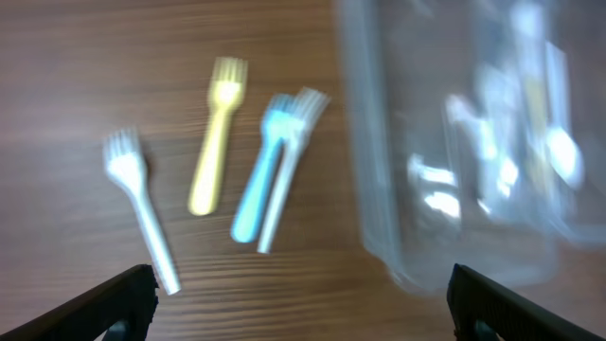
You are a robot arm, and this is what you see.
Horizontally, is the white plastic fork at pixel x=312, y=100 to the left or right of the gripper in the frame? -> right
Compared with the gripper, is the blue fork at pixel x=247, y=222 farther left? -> Yes
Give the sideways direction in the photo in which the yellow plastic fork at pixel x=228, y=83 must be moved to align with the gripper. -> right
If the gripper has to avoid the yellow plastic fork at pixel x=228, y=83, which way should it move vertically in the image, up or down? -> down
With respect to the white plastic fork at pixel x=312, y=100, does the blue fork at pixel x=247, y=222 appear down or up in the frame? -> down
